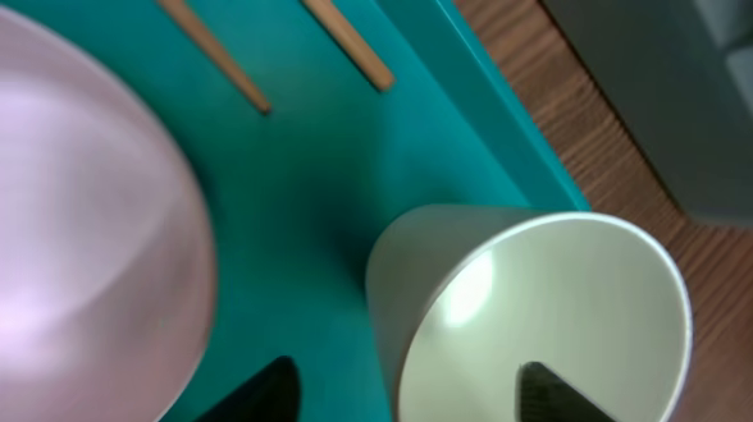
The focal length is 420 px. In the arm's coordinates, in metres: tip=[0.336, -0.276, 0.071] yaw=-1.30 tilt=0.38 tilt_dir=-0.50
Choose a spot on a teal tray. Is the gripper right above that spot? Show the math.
Teal tray: pixel (320, 230)
Where the gripper would land: (406, 378)
Error right in the picture: about -0.014 m
Error up in the picture: about 0.020 m
Picture right, in the arm's axes = (cos(yaw), sin(yaw)) = (cos(-1.30), sin(-1.30)) = (0.267, -0.964)
Picture up, in the arm's axes = (-sin(yaw), cos(yaw)) = (0.964, 0.267)
Move = error right * picture right + error up * picture up = -0.014 * (0.267, -0.964) + 0.020 * (0.964, 0.267) = (0.016, 0.019) m
Target = tip + move = (0.336, -0.276) + (0.016, 0.019) = (0.352, -0.257) m
Length of the move = sqrt(0.016^2 + 0.019^2) = 0.025 m
Lined up (within 0.02 m)? 0.025 >= 0.02, so no
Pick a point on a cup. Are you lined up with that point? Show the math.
Cup: pixel (514, 319)
Where the gripper would land: (406, 378)
Error right in the picture: about 0.053 m
Error up in the picture: about -0.010 m (measured in the arm's xy plane; from this camera angle, the point appears above the landing spot)
Picture right, in the arm's axes = (cos(yaw), sin(yaw)) = (cos(-1.30), sin(-1.30)) = (0.267, -0.964)
Picture up, in the arm's axes = (-sin(yaw), cos(yaw)) = (0.964, 0.267)
Move = error right * picture right + error up * picture up = 0.053 * (0.267, -0.964) + (-0.010) * (0.964, 0.267) = (0.005, -0.054) m
Target = tip + move = (0.336, -0.276) + (0.005, -0.054) = (0.341, -0.330) m
Length of the move = sqrt(0.005^2 + (-0.054)^2) = 0.054 m
Lined up (within 0.02 m)? 0.054 >= 0.02, so no
